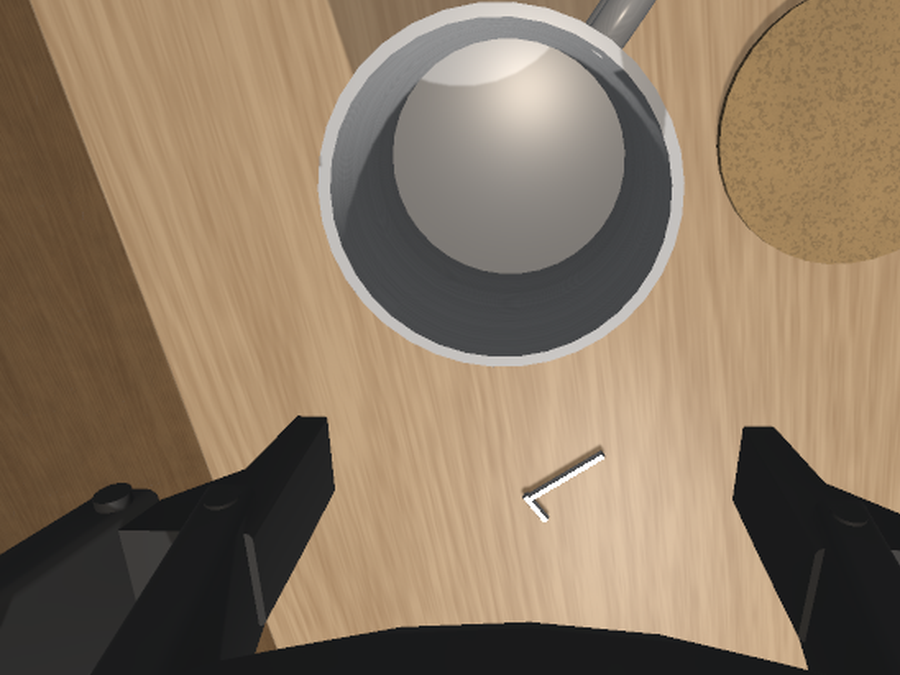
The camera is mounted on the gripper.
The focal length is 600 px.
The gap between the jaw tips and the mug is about 13.4 centimetres.
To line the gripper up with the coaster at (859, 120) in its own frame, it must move 5.3 centimetres up.
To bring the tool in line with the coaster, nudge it right.
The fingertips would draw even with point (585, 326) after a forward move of 6.1 centimetres.
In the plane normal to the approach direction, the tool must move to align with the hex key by 1.0 centimetres right and 10.2 centimetres down.
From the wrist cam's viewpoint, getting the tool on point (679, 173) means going up.
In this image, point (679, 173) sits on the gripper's right.
